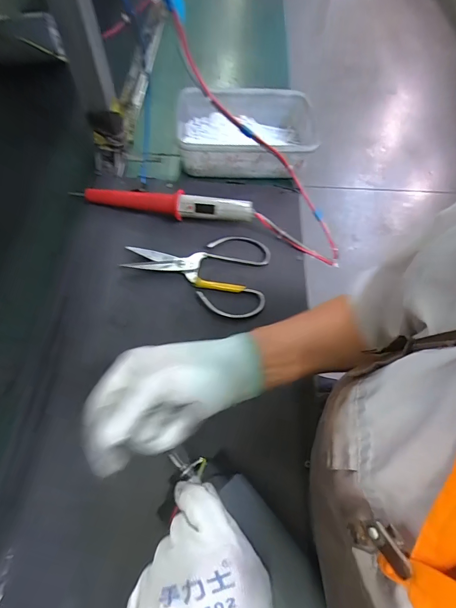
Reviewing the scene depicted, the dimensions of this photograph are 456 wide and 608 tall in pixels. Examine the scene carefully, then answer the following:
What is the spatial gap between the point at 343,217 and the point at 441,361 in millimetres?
1486

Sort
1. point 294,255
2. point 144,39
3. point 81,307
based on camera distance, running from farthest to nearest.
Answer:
point 144,39 > point 294,255 > point 81,307

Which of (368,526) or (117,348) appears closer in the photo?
(368,526)

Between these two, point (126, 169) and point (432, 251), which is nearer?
point (432, 251)

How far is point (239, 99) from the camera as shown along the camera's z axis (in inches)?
23.93

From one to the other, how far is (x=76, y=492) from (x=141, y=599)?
0.151 m

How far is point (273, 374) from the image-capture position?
319 millimetres

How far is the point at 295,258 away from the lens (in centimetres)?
50.9

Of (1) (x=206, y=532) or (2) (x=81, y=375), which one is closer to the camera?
(1) (x=206, y=532)

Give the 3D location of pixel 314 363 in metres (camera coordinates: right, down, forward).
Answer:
(0.083, 0.057, 0.333)

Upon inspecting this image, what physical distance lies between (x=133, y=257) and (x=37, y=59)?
1.959 ft

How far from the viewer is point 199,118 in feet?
2.054

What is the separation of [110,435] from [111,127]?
1.598 ft

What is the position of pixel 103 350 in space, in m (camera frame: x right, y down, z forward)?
(-0.154, 0.058, 0.429)

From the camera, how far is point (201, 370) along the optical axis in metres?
0.278

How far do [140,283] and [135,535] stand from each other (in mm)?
289

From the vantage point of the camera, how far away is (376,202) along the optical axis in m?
1.620

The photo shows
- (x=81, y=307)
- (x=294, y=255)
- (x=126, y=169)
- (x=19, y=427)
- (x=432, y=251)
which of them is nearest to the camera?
(x=432, y=251)

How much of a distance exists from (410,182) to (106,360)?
192.6cm

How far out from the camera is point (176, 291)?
0.467 m

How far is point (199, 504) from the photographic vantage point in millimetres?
242

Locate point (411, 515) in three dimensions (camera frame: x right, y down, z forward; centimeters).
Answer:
(9.9, 11.4, 18.7)

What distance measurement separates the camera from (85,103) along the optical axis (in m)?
0.516
